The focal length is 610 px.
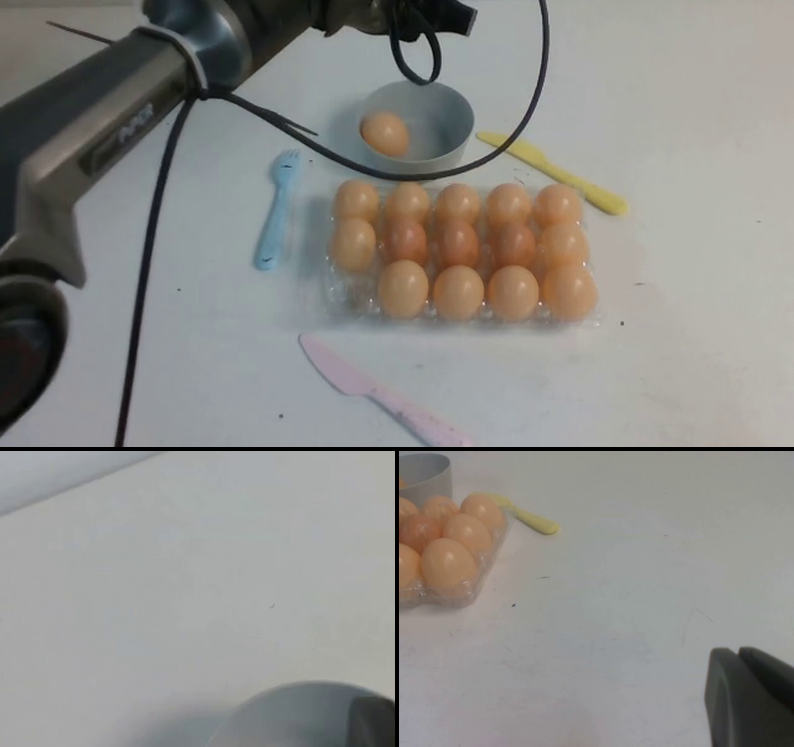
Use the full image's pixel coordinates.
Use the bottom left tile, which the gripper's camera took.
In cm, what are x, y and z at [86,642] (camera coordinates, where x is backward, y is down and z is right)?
(-39.2, 2.8, -7.1)

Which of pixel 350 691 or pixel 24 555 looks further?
pixel 24 555

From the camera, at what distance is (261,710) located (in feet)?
1.05

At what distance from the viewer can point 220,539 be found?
43.0cm

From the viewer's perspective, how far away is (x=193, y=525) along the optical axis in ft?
1.45

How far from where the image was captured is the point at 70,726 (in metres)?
0.36

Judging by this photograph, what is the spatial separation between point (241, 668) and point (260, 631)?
29mm

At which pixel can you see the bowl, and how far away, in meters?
(275, 738), 0.332 meters

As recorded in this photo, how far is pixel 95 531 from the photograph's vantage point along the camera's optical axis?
0.45m

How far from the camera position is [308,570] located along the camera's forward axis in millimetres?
409

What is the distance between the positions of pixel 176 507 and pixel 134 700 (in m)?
0.16

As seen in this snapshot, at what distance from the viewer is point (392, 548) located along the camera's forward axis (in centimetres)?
41.4

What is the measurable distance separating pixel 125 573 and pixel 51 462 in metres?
0.11

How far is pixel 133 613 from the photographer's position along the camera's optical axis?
401 millimetres

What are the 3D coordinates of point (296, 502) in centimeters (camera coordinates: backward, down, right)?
(-44.6, -7.0, 7.1)

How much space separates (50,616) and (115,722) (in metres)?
0.09

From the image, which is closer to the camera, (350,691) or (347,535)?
(350,691)
